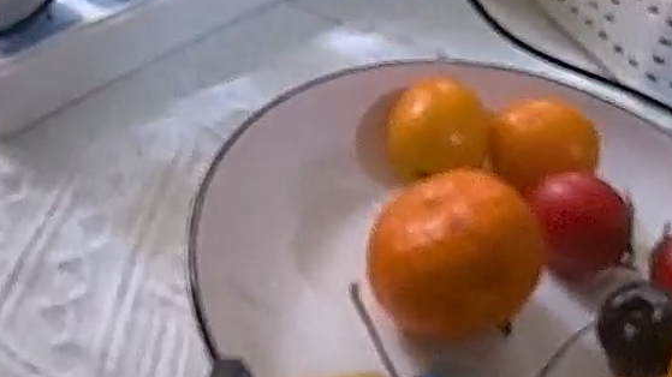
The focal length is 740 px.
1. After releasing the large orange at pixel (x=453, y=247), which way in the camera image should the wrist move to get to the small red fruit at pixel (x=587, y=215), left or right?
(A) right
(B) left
(A) right
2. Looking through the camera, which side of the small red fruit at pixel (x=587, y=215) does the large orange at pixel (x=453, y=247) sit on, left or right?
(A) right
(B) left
(B) left
